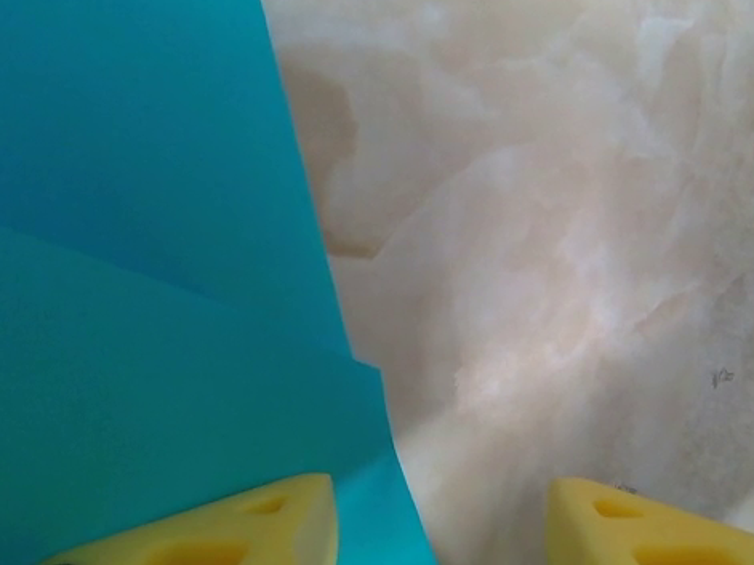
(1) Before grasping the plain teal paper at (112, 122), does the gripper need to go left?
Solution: Yes.
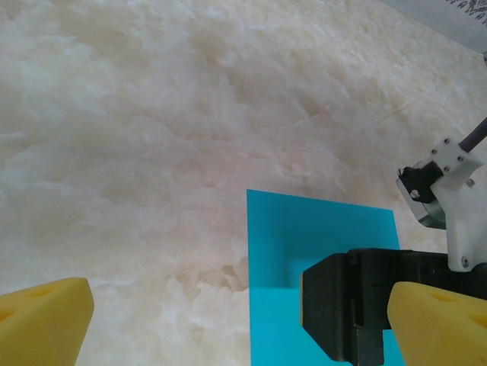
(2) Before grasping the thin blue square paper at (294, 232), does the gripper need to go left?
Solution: No.
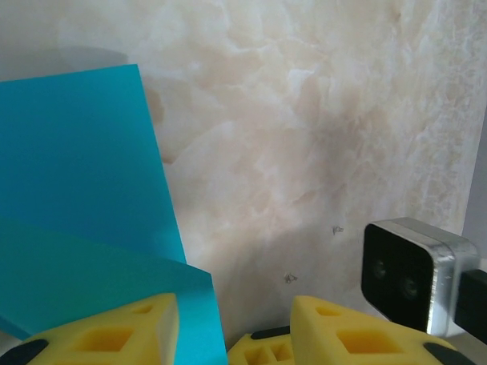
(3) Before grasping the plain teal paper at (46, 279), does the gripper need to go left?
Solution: Yes.
